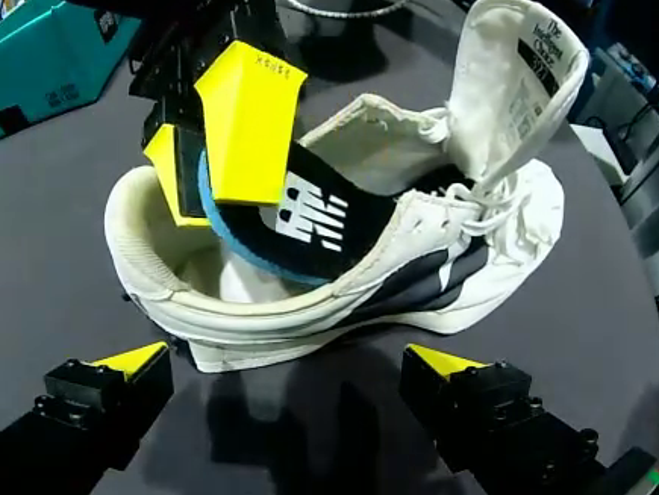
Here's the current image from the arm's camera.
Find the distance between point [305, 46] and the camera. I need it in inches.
13.4 inches.
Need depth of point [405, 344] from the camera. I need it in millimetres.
191 millimetres.
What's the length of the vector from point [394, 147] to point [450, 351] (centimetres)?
13.2 centimetres.
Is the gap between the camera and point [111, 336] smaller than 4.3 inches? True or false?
False.
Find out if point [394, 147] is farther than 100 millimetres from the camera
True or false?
True.
